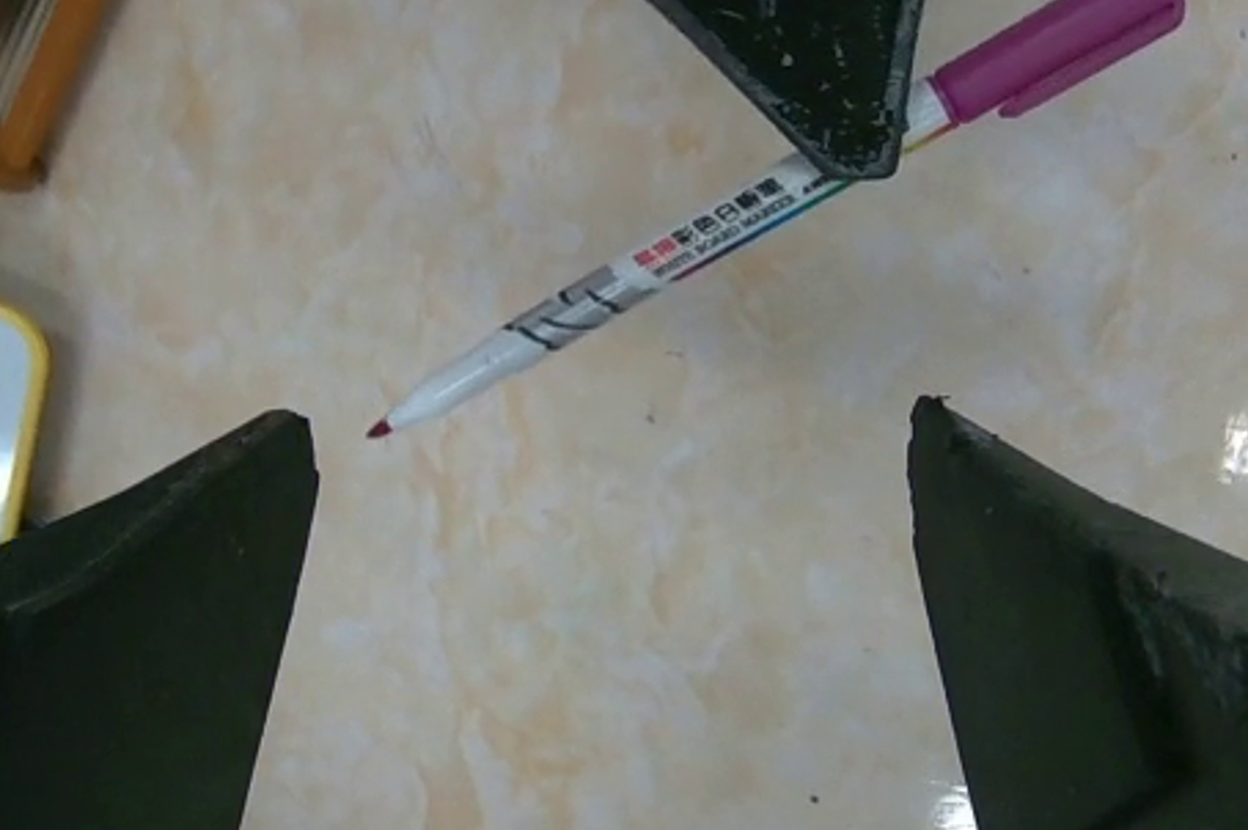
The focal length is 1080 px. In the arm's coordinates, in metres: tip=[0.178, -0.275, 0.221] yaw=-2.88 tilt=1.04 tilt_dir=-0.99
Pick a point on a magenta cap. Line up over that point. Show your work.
Magenta cap: at (1128, 6)
Spot straight below the gripper: (933, 408)
Offset right in the picture: about 0.066 m
Offset up in the picture: about 0.067 m
Picture right, in the arm's axes = (cos(yaw), sin(yaw)) = (cos(-2.88), sin(-2.88)) = (-0.966, -0.259)
Picture up, in the arm's axes = (-sin(yaw), cos(yaw)) = (0.259, -0.966)
Move = offset right * picture right + offset up * picture up = 0.066 * (-0.966, -0.259) + 0.067 * (0.259, -0.966) = (-0.046, -0.082) m
Goal = tip + move = (0.178, -0.275) + (-0.046, -0.082) = (0.132, -0.357) m
Distance to move = sqrt((-0.046)^2 + (-0.082)^2) = 0.094 m
Already lined up (within 0.02 m)? 0.094 >= 0.02, so no
